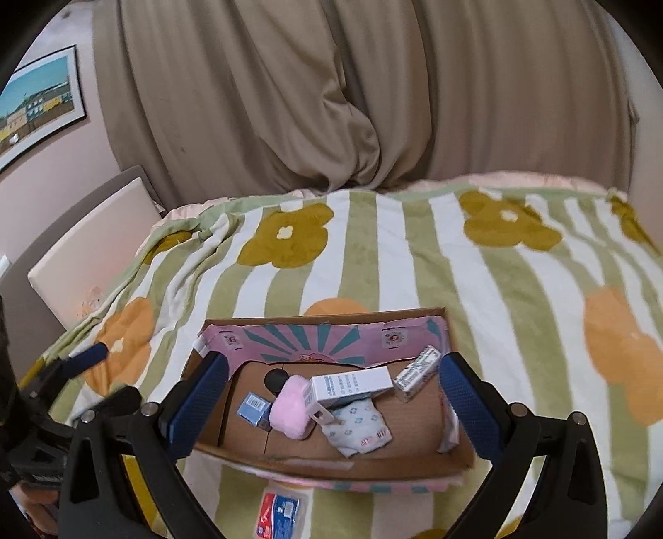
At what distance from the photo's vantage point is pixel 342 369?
13.12 inches

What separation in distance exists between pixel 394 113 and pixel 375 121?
0.236ft

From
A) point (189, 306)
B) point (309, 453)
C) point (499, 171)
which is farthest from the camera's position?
point (499, 171)

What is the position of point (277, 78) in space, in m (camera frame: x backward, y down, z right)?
(-0.576, -0.625, -0.166)

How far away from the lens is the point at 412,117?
584 millimetres

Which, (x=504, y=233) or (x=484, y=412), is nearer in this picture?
(x=484, y=412)

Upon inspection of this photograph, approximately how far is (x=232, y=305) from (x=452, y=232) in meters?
0.486

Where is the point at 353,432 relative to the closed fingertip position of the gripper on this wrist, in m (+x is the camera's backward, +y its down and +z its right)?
(-0.112, 0.124, 0.022)

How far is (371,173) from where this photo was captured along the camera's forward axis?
736mm

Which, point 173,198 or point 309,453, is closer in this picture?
point 309,453

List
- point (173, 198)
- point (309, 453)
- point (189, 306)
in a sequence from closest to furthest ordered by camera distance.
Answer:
1. point (309, 453)
2. point (189, 306)
3. point (173, 198)

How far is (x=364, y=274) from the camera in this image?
0.478 metres

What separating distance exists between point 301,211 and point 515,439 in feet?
2.308

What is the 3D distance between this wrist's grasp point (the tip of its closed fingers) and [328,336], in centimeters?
17.1

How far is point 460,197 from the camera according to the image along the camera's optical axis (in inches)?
22.27

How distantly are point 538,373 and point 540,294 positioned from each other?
120mm

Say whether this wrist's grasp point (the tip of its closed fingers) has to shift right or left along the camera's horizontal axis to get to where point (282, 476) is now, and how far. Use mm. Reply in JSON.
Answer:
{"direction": "left", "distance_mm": 44}

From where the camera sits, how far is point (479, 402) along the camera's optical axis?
0.232 feet

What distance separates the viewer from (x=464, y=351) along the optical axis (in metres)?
0.303

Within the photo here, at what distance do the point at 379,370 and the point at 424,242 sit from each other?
1.110 ft

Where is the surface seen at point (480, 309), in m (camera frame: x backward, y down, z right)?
(-0.338, 0.039, 0.224)

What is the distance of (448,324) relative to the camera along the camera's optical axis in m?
0.239

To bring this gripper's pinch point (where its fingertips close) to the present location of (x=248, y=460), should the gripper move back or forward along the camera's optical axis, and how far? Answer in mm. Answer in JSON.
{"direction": "forward", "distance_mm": 56}

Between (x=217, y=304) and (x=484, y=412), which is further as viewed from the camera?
(x=217, y=304)

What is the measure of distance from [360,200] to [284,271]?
0.996 feet

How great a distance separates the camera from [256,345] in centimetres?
33.6

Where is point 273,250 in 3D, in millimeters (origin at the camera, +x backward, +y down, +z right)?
(-610, -81, -143)
